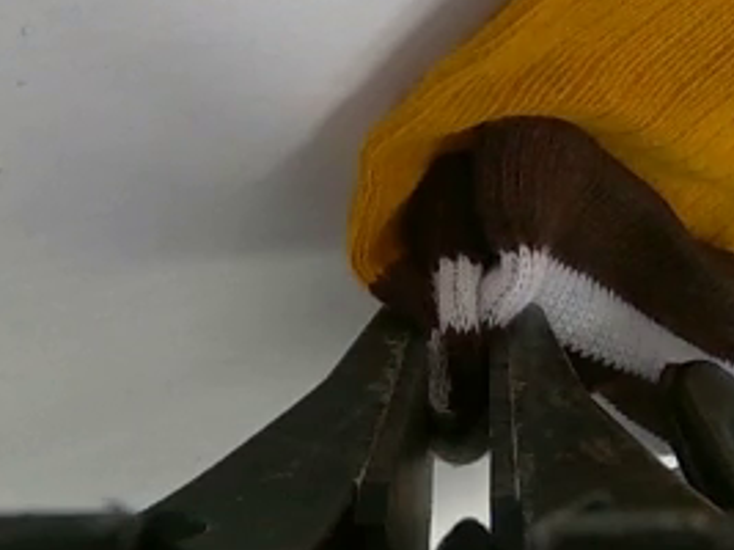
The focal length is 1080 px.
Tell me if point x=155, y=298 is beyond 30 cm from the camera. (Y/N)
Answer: N.
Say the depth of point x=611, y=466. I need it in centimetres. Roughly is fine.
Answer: 8
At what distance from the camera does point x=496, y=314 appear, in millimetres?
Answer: 133
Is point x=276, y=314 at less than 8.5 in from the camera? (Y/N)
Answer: Y.
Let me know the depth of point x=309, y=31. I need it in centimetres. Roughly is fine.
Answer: 12
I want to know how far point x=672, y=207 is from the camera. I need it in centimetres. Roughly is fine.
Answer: 16
